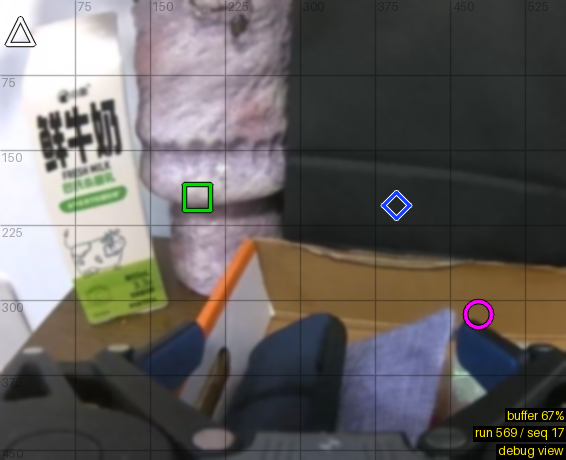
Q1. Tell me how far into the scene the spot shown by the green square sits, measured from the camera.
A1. 0.271 meters

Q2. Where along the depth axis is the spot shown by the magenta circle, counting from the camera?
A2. 0.266 meters

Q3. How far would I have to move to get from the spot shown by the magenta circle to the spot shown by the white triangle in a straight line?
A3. 0.592 meters

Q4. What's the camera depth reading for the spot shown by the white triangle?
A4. 0.379 meters

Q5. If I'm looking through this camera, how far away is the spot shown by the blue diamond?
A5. 0.260 meters

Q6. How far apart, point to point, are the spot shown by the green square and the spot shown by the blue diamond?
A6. 0.137 meters

